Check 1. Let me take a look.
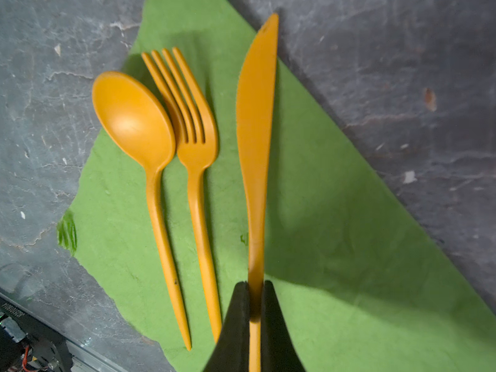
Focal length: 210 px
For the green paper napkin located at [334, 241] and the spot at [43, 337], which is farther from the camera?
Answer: The spot at [43, 337] lies farther out.
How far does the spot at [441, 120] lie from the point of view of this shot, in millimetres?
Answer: The depth is 66 mm.
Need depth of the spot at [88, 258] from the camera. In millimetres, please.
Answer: The spot at [88, 258] sits about 167 mm away.
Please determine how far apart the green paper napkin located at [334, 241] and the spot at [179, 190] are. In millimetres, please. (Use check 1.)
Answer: About 81 mm, straight-line.
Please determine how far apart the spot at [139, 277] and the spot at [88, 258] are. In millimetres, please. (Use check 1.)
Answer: It comes to 45 mm.
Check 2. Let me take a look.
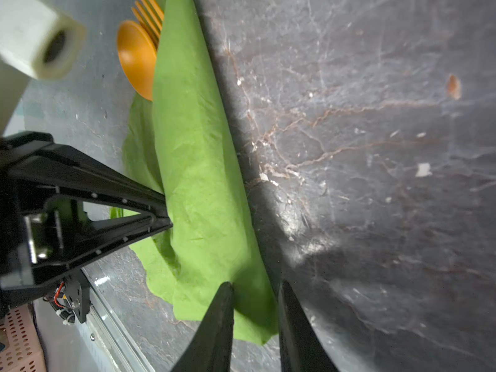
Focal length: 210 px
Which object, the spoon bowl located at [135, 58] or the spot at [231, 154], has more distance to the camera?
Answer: The spoon bowl located at [135, 58], by depth.
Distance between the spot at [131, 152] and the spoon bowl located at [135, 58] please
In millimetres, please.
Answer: Best guess: 68 mm.
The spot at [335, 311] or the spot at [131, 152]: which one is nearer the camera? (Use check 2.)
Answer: Closer: the spot at [335, 311]
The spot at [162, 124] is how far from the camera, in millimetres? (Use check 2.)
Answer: It's 123 mm away.
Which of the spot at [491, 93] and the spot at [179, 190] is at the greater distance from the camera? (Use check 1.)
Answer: The more distant is the spot at [179, 190].
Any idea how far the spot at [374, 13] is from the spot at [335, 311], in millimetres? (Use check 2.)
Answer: Straight line: 113 mm.
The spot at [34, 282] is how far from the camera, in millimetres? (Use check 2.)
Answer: 118 mm or so.
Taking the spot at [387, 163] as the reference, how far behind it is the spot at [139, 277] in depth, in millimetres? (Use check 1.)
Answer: Approximately 82 mm.
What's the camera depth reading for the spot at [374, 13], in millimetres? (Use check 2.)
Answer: The camera is 70 mm from the spot at [374, 13].
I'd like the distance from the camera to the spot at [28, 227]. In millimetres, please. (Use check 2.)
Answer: Somewhere near 109 mm.
